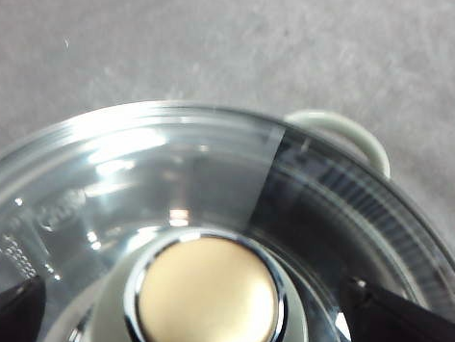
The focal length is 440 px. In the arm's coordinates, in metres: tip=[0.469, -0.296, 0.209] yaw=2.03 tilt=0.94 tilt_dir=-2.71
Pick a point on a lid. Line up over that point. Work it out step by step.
Lid: pixel (167, 286)
Going straight down, the gripper lands at: (192, 287)
Error right in the image ≈ -0.008 m
Error up in the image ≈ -0.002 m
Image right, in the arm's axes = (cos(yaw), sin(yaw)) = (cos(2.03), sin(2.03)) = (-0.443, 0.896)
Image up, in the arm's axes = (-sin(yaw), cos(yaw)) = (-0.896, -0.443)
Move = error right × image right + error up × image up = -0.008 × (-0.443, 0.896) + (-0.002) × (-0.896, -0.443) = (0.005, -0.006) m
Target = tip + move = (0.469, -0.296) + (0.005, -0.006) = (0.474, -0.302) m
Distance to move = √(0.005² + (-0.006)²) = 0.008 m
Lined up to begin with (within 0.02 m)? 0.008 < 0.02, so yes
